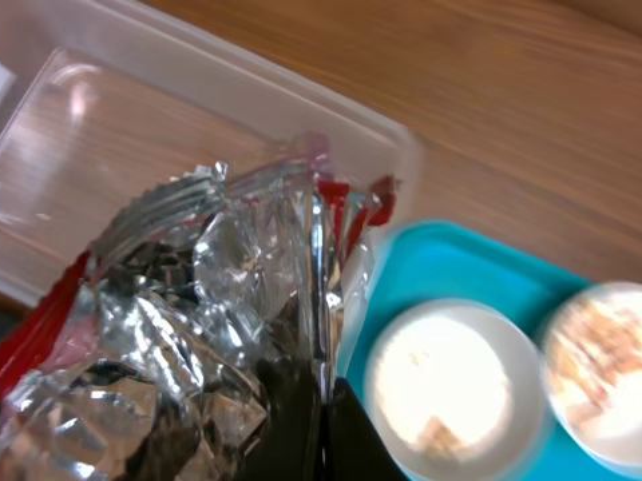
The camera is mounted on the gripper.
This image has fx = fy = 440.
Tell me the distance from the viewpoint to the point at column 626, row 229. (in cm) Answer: Depth: 35.3 cm.
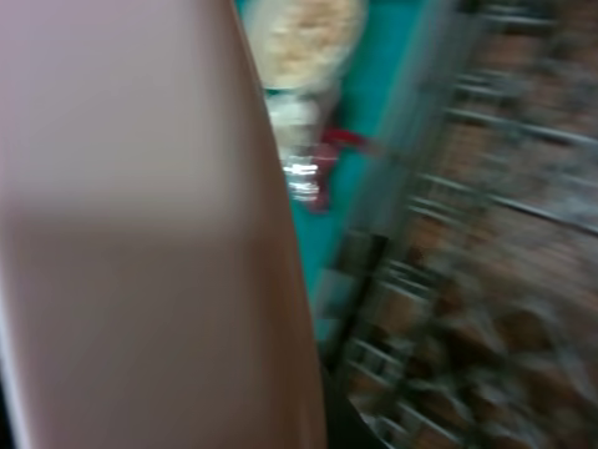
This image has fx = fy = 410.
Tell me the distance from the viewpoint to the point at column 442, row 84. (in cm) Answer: Depth: 28.7 cm.
